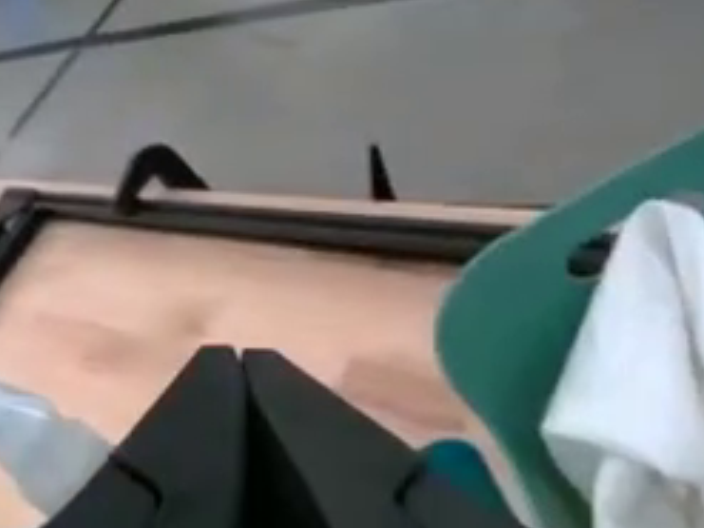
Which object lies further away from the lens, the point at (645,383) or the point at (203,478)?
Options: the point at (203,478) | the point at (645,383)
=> the point at (645,383)
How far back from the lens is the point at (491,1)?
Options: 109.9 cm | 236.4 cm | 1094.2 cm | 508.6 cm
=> 236.4 cm
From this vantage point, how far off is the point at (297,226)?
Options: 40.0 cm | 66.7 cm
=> 66.7 cm
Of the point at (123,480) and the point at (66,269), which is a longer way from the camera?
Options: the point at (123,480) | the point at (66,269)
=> the point at (66,269)
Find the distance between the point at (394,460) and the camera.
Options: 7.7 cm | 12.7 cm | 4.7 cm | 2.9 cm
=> 7.7 cm
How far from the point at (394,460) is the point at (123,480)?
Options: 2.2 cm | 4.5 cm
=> 2.2 cm
